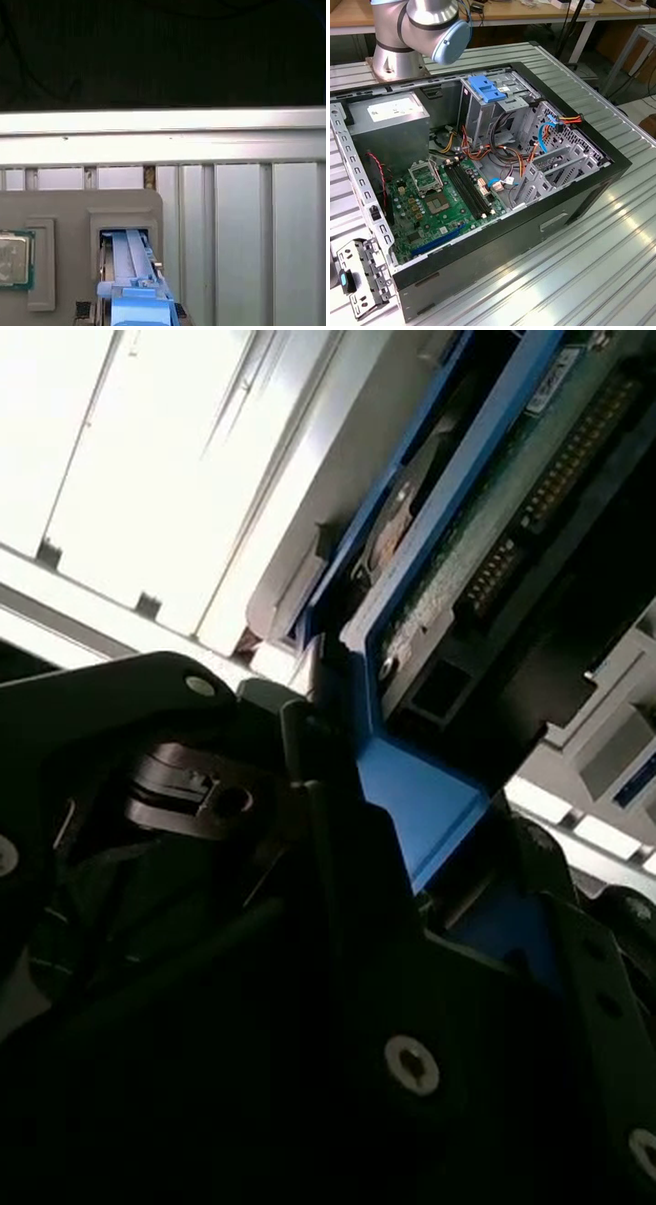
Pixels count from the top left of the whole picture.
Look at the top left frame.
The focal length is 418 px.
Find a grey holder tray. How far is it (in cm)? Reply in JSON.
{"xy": [59, 207], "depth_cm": 27.1}
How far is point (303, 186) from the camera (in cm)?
28.4
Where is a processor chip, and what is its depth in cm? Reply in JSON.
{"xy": [3, 261], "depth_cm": 26.1}
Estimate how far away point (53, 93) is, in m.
1.11
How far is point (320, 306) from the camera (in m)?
0.29
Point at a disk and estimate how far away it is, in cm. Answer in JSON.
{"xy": [137, 324], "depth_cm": 12.0}
